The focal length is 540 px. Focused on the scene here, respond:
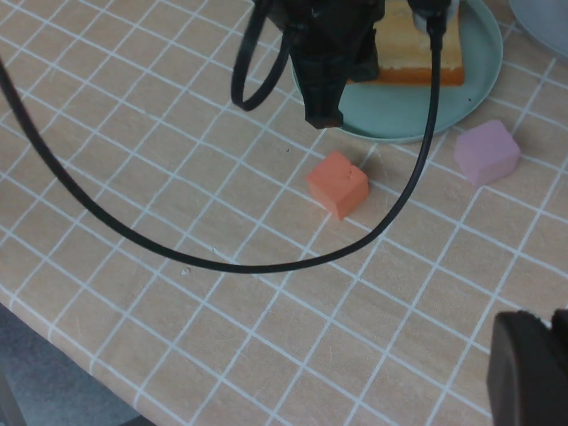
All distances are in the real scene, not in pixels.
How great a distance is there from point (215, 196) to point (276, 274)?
0.303 ft

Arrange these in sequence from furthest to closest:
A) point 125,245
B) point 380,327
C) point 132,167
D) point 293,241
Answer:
point 132,167 → point 125,245 → point 293,241 → point 380,327

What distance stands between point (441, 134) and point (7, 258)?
0.39 m

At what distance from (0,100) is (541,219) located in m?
0.53

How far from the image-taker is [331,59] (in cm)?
36.3

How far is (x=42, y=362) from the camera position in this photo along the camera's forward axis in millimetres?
1204

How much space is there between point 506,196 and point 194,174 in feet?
0.88

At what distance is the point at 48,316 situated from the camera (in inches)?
18.09

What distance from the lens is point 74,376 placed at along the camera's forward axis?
1.18 metres

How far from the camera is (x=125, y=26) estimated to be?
0.58 m

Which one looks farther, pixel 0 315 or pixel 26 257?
pixel 0 315

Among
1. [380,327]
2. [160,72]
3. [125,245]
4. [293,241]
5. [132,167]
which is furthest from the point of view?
[160,72]

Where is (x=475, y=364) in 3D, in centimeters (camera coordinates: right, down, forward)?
(13.8, 10.9, 37.6)

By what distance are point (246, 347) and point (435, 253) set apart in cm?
16.4

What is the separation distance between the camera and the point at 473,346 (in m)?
0.38

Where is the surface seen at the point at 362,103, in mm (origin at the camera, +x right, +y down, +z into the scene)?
(71, -99, 484)

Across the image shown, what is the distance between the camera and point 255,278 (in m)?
0.44

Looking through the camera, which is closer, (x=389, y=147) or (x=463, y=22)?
(x=389, y=147)

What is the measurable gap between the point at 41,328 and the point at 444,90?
39.7cm

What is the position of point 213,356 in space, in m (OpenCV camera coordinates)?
(-0.054, 0.110, 0.417)

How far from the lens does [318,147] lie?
1.561 ft

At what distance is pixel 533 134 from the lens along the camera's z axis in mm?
439

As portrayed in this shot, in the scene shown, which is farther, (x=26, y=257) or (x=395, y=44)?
(x=26, y=257)
